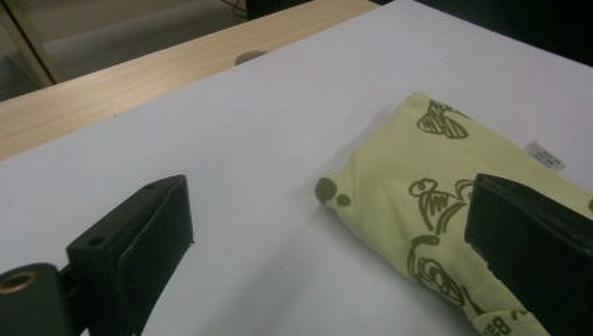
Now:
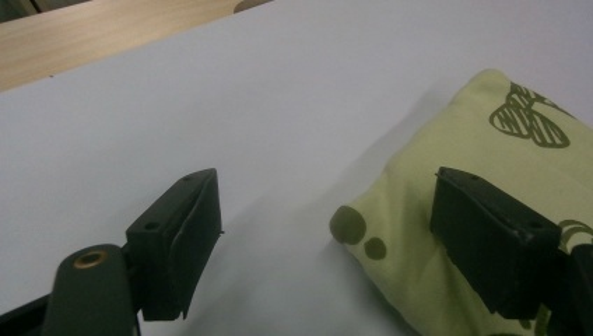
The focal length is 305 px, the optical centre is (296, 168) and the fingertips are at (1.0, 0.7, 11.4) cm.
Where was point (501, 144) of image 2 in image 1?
[424, 139]
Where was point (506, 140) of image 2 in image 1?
[428, 136]
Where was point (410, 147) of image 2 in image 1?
[363, 143]
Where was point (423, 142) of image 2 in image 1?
[372, 140]
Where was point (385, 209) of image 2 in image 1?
[349, 179]
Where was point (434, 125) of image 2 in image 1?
[379, 130]
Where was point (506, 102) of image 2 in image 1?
[428, 112]
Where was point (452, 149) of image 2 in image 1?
[391, 143]
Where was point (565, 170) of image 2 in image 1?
[465, 151]
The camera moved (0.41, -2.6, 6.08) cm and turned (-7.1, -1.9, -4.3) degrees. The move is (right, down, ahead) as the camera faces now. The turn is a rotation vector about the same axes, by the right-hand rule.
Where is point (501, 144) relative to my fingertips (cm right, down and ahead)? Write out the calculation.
Same point in image 1: (424, 139)
Lens distortion: small
Corrected for the turn = (424, 139) rotated by (7.1, 1.9, 4.3) degrees = (442, 110)
Shift in x = 442 - 501 = -59 px
Pixels from centre = 442 - 296 = 146 px
Depth = (focal length * move right - pixels from centre * move ahead) / shift = (305 * 0.41 - 146 * 6.08) / (-59) = (125.05 - 887.68) / (-59) = -762.63 / (-59) = 12.9 cm
Right of the camera = (x - centre x) * depth / focal length = (501 - 296) * 12.9 / 305 = 8.7 cm
Down from the camera = (y - centre y) * depth / focal length = (144 - 168) * 12.9 / 305 = -1.0 cm
From the fingertips = (right, down, depth) - fingertips = (8.7, -1.0, 12.9) - (1.0, 0.7, 11.4) = (7.7, -1.7, 1.5) cm
Would the fingertips close on that exact spot? no
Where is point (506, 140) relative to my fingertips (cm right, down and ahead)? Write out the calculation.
Same point in image 1: (428, 136)
Lens distortion: small
Corrected for the turn = (428, 136) rotated by (7.1, 1.9, 4.3) degrees = (446, 107)
Shift in x = 446 - 506 = -60 px
Pixels from centre = 446 - 296 = 150 px
Depth = (focal length * move right - pixels from centre * move ahead) / shift = (305 * 0.41 - 150 * 6.08) / (-60) = (125.05 - 912) / (-60) = -786.95 / (-60) = 13.1 cm
Right of the camera = (x - centre x) * depth / focal length = (506 - 296) * 13.1 / 305 = 9.0 cm
Down from the camera = (y - centre y) * depth / focal length = (140 - 168) * 13.1 / 305 = -1.2 cm
From the fingertips = (right, down, depth) - fingertips = (9.0, -1.2, 13.1) - (1.0, 0.7, 11.4) = (8.0, -1.9, 1.7) cm
Would the fingertips close on that exact spot? no
